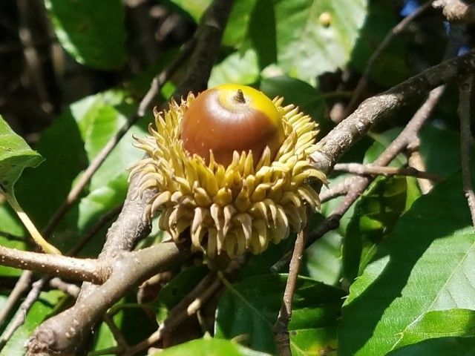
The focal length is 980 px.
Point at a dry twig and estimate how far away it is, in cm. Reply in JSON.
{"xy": [467, 142], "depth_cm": 19.9}
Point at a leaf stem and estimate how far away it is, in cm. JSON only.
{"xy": [30, 225], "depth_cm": 17.5}
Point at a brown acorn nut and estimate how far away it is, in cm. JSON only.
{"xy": [231, 124], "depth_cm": 17.7}
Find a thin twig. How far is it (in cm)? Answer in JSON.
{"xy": [366, 180], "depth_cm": 21.2}
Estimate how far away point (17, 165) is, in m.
0.18
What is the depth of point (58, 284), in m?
0.22
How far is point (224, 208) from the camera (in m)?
0.17
